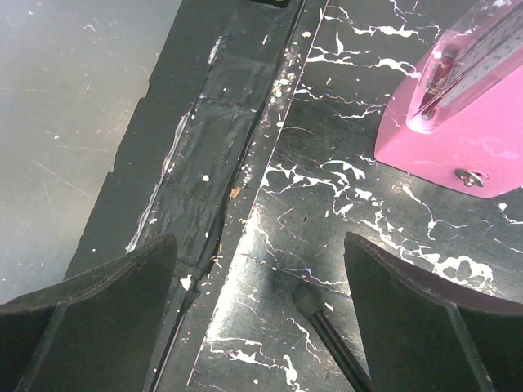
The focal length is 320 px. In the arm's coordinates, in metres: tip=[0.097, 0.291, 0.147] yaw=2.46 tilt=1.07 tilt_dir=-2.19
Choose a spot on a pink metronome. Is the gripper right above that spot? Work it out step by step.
Pink metronome: pixel (451, 131)
Spot straight below the gripper: (278, 252)
Error right in the picture ~ 0.114 m
Error up in the picture ~ 0.069 m
Picture right, in the arm's axes = (cos(yaw), sin(yaw)) = (cos(2.46), sin(2.46)) = (-0.777, 0.630)
Picture up, in the arm's axes = (-sin(yaw), cos(yaw)) = (-0.630, -0.777)
Move = error right * picture right + error up * picture up = 0.114 * (-0.777, 0.630) + 0.069 * (-0.630, -0.777) = (-0.132, 0.018) m
Target = tip + move = (0.097, 0.291) + (-0.132, 0.018) = (-0.035, 0.309) m
Distance to move = sqrt((-0.132)**2 + 0.018**2) = 0.133 m
Lined up (within 0.02 m)? 0.133 >= 0.02, so no
